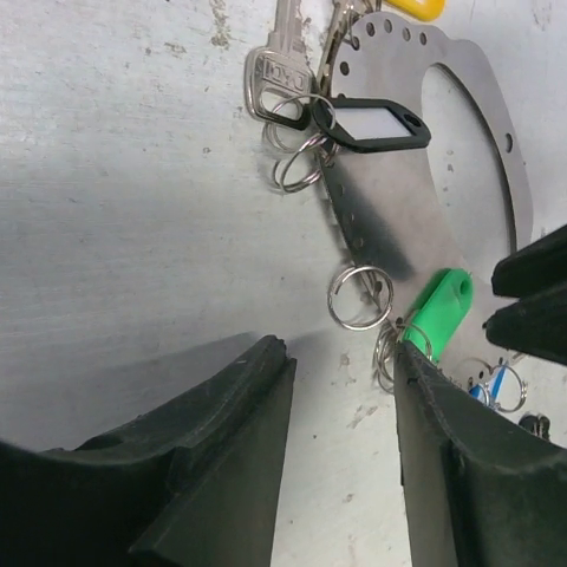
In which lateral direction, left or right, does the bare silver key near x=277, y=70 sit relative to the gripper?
Left.
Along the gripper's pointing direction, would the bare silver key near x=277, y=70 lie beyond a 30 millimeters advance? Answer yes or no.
Yes.
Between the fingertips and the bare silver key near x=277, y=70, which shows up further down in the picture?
The fingertips.
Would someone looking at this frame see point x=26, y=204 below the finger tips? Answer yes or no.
No.
